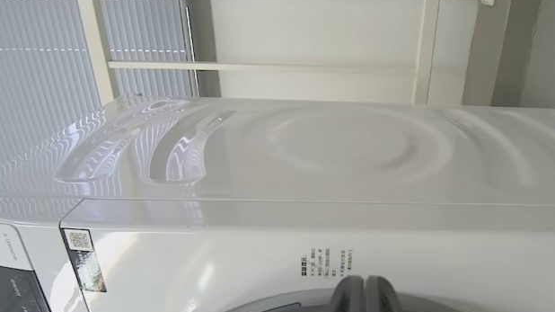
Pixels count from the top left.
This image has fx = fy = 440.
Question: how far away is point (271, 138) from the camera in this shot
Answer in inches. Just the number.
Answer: 22.1

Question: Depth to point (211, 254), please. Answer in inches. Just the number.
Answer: 15.0

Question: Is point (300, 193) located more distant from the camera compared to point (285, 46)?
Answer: no

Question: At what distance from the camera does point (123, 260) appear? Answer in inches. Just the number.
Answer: 15.4

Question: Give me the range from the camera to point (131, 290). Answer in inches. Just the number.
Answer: 15.9

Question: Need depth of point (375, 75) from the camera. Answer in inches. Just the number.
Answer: 44.4

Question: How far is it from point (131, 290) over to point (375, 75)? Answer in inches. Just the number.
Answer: 34.7

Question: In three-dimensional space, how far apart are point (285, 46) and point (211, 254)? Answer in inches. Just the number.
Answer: 33.1

